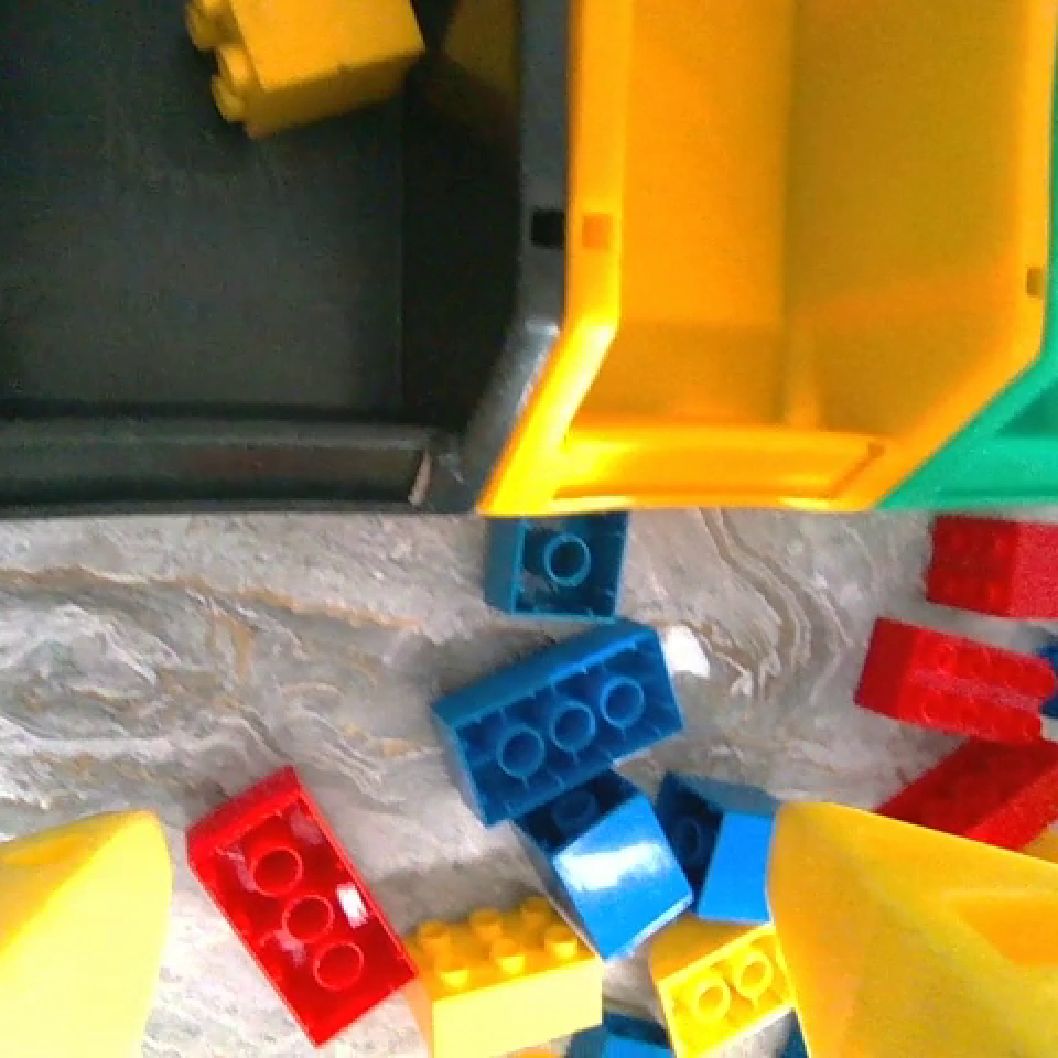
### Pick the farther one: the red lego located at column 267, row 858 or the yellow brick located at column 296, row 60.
red lego

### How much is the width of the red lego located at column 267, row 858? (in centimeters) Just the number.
3.1

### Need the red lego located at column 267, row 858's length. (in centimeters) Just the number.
6.6

